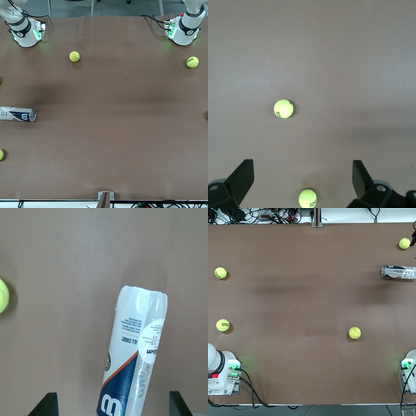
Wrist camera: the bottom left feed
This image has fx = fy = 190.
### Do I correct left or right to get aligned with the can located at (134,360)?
Right

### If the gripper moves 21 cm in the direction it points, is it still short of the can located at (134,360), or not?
No

